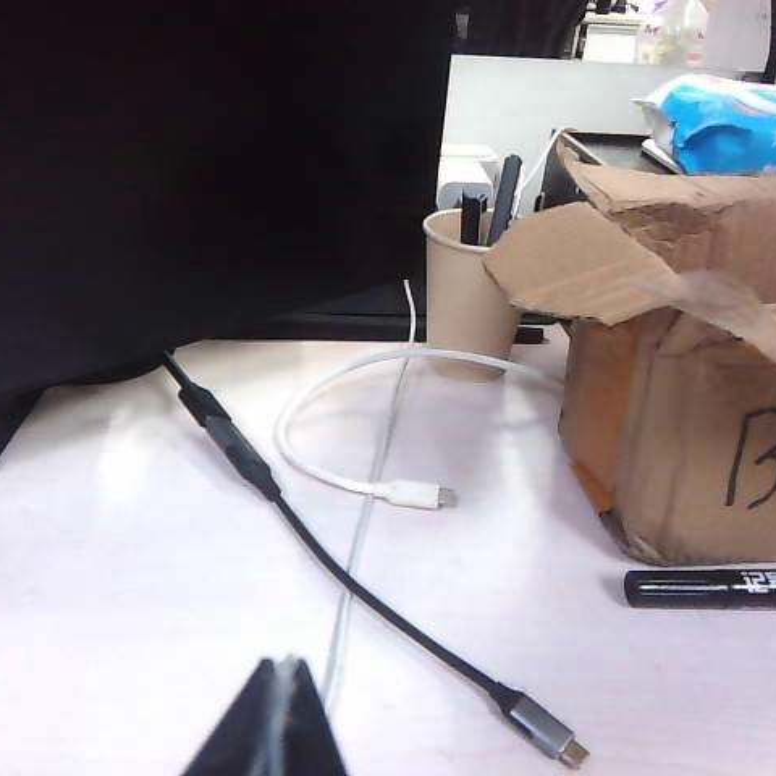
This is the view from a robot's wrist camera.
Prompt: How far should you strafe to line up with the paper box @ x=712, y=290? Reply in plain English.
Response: Should be 13.1cm right.

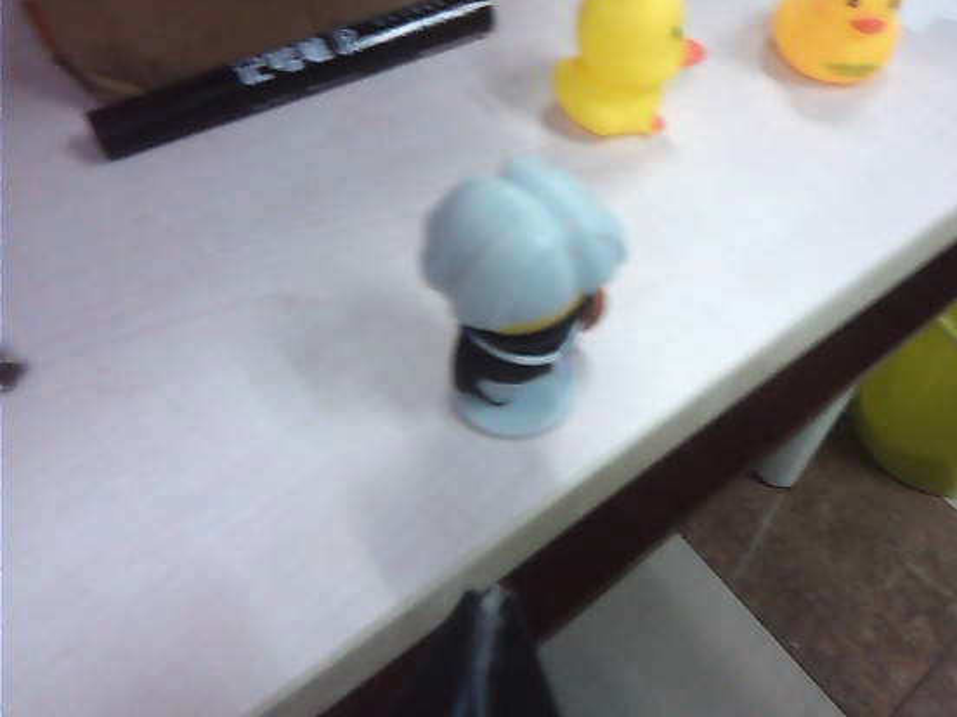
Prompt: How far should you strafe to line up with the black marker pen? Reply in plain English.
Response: Should be 7.6cm left.

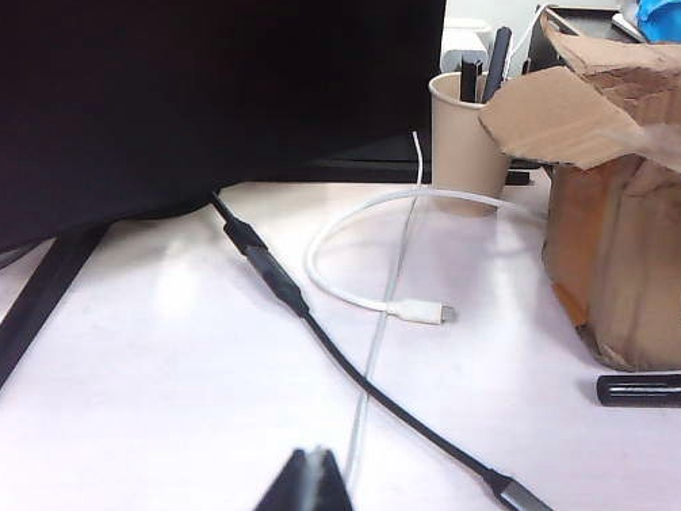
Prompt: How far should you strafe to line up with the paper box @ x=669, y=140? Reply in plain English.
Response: Should be 12.9cm right.

